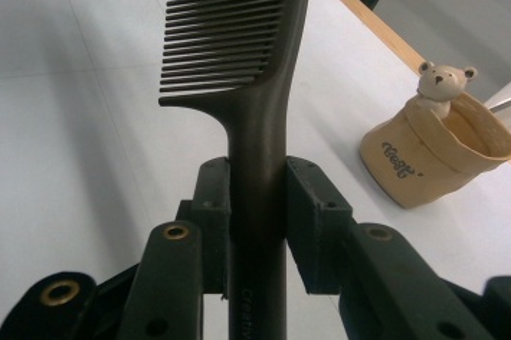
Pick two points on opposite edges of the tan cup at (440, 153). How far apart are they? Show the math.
Actual size ≈ 7.6 cm
Edge pixels: (407, 101), (461, 186)
Apparent size = √((461 − 407)² + (186 − 101)²) = 101 px
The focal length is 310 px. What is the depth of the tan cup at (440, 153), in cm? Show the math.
Depth = focal length × actual size / apparent size = 310 × 7.6 / 101 = 23.3 cm
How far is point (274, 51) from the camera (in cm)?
8.8
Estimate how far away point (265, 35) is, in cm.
8.9
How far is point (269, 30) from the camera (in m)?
0.09
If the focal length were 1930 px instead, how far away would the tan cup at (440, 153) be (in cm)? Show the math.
Depth = focal length × actual size / apparent size = 1930 × 7.6 / 101 = 145.2 cm
